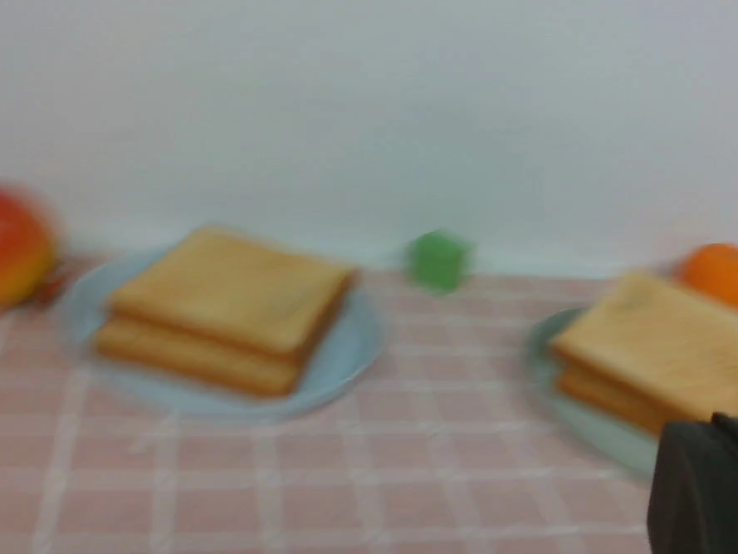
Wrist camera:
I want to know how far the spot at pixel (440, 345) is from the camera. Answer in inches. about 19.5 inches
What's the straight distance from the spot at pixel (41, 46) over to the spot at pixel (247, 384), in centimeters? about 25.1 centimeters
